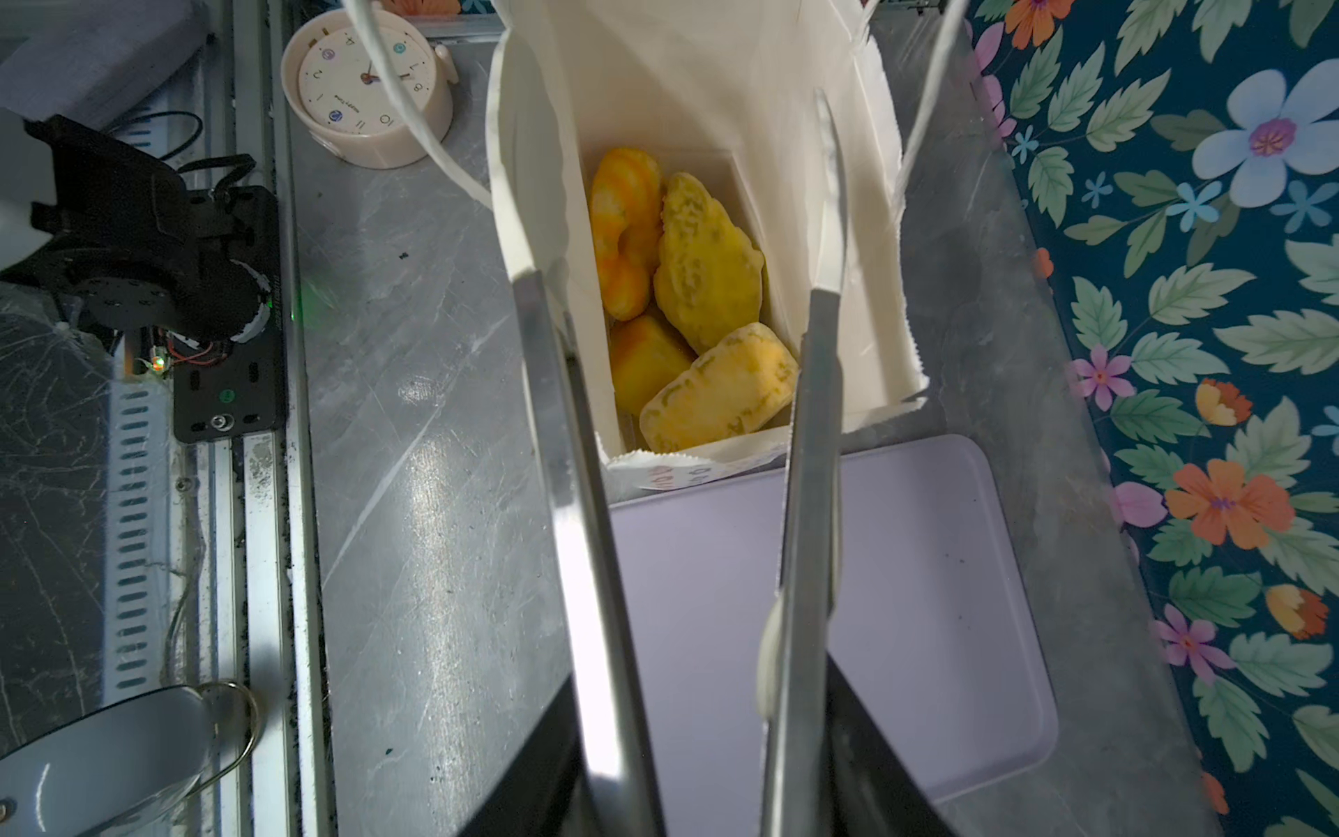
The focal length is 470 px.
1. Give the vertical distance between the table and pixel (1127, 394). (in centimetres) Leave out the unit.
2.5
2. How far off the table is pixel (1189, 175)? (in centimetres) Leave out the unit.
12.8
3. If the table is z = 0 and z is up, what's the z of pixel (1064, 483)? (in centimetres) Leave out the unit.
0.0
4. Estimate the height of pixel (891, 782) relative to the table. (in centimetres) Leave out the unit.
35.4
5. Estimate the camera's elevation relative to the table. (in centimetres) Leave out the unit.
41.8
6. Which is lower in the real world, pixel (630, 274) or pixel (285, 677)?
pixel (285, 677)
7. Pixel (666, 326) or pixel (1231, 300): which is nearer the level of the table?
pixel (666, 326)
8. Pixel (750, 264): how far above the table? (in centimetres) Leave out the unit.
11.9
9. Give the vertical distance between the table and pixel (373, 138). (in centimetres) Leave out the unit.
3.5
